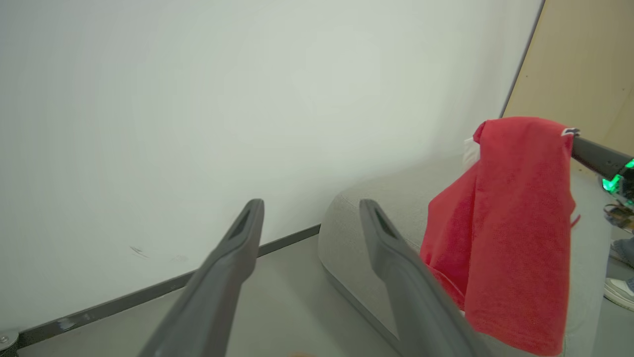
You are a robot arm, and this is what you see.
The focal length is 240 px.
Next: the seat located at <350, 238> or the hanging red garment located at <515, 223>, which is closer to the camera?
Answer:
the hanging red garment
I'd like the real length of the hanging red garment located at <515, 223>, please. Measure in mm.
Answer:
~246 mm
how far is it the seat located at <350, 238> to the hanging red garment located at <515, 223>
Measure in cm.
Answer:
~40.4 cm
